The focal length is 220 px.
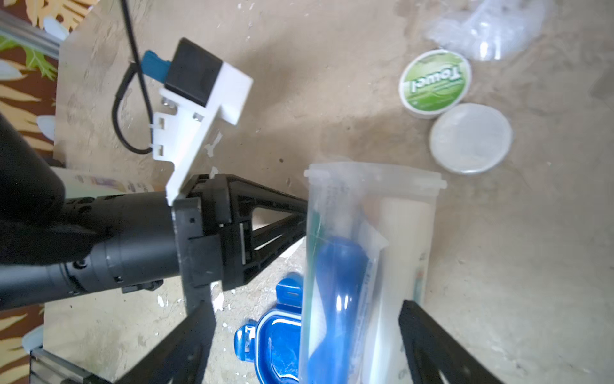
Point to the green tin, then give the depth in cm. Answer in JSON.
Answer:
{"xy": [434, 84], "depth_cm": 16.0}

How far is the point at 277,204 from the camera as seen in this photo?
16.0 cm

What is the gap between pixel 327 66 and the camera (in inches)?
8.32

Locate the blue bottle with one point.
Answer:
(339, 266)

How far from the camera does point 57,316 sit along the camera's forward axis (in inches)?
18.19

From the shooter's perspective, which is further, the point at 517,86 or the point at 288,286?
the point at 288,286

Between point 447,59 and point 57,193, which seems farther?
point 447,59

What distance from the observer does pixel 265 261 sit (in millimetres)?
162

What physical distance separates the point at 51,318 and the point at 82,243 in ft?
2.016

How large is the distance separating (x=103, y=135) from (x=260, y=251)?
1.527 feet

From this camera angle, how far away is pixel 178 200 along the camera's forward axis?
0.376ft

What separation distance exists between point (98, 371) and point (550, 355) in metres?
0.590

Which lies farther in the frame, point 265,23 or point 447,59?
point 265,23

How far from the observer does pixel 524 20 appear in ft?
0.433

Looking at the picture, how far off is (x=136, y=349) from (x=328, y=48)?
0.464 m

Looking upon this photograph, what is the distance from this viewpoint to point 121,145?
38.6 centimetres

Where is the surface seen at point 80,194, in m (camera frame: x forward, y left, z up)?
(0.223, 0.234, -0.003)

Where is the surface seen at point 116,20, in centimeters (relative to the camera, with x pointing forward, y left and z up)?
(43.2, 38.1, 31.9)

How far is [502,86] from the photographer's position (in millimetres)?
150

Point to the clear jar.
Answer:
(374, 173)
